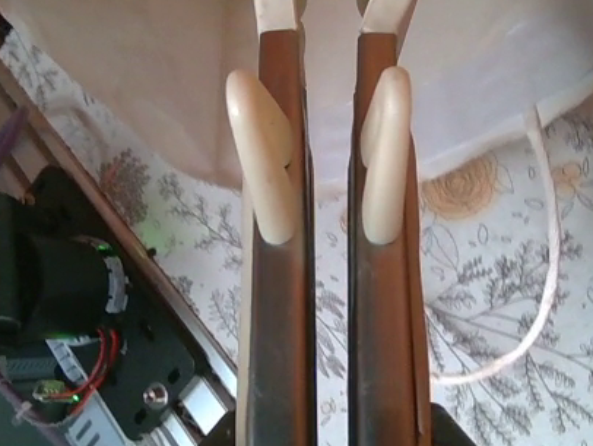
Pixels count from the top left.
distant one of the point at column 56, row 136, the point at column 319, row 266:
The point at column 56, row 136.
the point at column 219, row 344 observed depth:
336 mm.
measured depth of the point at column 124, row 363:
351 mm.
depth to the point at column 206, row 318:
344 mm.
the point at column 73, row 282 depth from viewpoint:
329 mm.
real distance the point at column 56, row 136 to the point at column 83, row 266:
142 mm.
